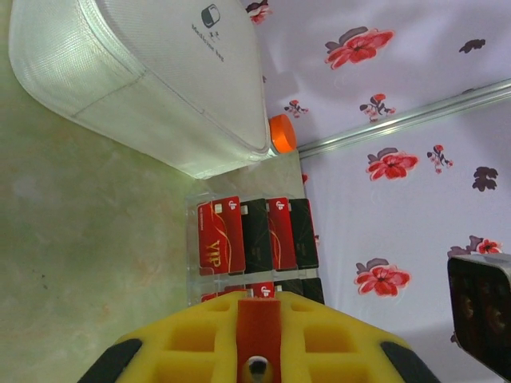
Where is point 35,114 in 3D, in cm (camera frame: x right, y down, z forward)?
(-16.4, -5.7, 23.2)

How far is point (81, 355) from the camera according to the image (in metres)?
0.220

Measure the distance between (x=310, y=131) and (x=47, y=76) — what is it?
26.16 inches

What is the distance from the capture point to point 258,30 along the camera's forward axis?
512mm

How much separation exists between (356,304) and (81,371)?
0.635 metres

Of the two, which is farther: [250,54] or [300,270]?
[250,54]

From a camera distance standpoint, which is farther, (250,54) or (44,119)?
(250,54)

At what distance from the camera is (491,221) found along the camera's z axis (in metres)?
0.648

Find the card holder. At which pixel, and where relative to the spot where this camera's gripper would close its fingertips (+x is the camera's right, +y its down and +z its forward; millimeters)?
(256, 276), offset (-1, 65, 254)

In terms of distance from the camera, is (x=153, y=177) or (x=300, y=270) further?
(x=300, y=270)

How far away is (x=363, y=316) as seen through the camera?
71.0 centimetres

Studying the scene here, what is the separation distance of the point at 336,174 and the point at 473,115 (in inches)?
13.26

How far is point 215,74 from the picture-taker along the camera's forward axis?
31.0cm

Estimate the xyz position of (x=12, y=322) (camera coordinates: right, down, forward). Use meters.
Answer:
(-0.147, 0.079, 0.189)

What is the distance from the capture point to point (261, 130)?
38.4 cm

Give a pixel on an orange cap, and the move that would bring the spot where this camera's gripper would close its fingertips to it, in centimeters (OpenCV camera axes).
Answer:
(281, 133), offset (3.3, -10.5, 31.3)

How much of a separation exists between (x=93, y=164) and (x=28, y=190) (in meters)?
0.059

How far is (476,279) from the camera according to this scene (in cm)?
13.2

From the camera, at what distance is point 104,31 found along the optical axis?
0.192 m
